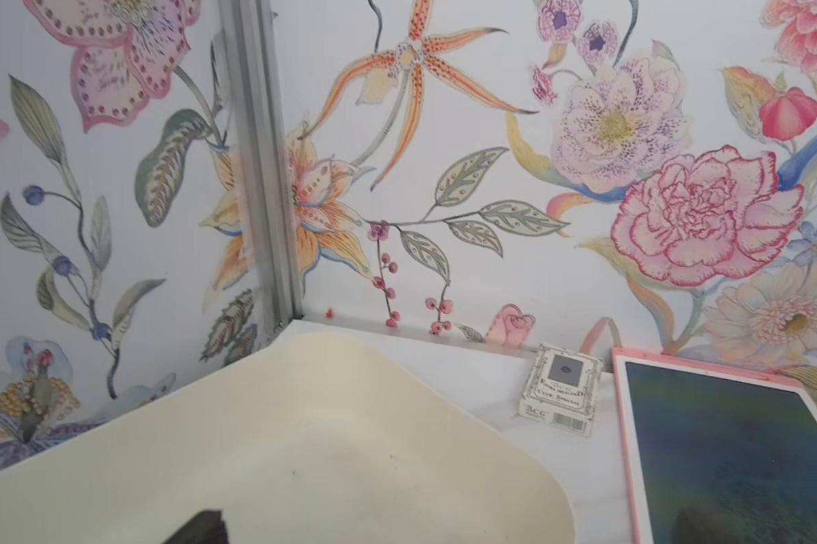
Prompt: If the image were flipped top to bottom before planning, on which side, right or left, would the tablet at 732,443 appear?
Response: right

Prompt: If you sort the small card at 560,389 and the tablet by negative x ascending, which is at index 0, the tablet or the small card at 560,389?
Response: the tablet

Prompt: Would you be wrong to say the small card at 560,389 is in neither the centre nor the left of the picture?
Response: no

